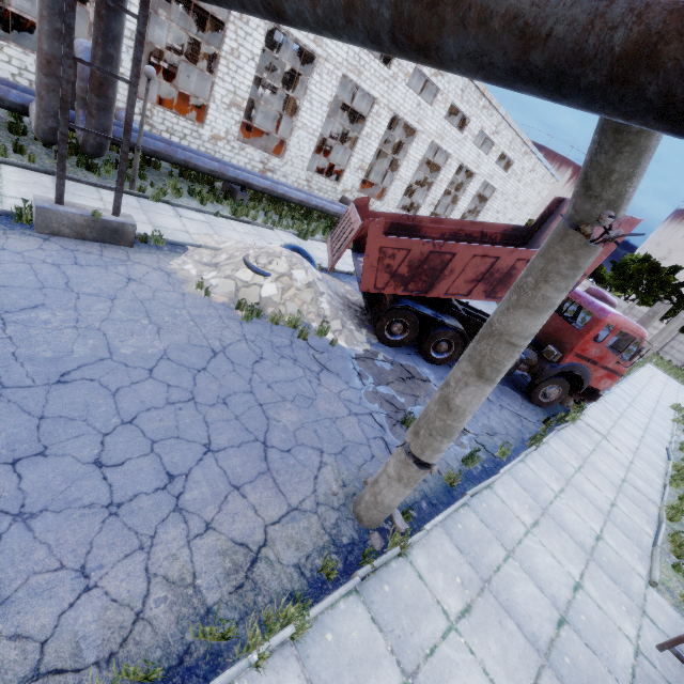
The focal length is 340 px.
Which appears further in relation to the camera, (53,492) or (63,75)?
(63,75)

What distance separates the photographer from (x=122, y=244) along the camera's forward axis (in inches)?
316

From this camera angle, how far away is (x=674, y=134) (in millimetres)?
1361

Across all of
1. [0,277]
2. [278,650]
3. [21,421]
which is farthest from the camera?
[0,277]

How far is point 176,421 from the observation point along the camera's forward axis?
4.96 meters

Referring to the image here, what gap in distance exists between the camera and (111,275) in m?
7.02

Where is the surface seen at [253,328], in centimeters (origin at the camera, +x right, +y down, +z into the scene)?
(-201, -30, 779)

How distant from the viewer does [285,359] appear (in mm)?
7383

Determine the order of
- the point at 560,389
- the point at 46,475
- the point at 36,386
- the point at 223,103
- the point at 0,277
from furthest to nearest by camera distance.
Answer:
the point at 223,103 > the point at 560,389 > the point at 0,277 > the point at 36,386 > the point at 46,475

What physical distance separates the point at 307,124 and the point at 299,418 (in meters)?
18.5

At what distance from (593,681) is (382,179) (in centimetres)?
4597

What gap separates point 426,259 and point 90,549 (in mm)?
8074

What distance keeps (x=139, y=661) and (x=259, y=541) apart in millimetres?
1456

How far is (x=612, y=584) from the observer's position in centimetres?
635

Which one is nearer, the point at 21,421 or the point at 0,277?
the point at 21,421

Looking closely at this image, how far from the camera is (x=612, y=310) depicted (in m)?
10.0

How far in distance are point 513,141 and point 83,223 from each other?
33839 mm

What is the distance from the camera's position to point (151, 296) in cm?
704

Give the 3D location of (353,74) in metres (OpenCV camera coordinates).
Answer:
(0.61, -14.53, 18.56)

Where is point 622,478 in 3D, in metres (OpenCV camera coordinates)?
(8.38, 4.07, 10.21)

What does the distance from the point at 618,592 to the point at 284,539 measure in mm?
6413

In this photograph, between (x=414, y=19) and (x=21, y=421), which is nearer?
(x=414, y=19)

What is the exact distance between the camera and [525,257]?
8.61 m
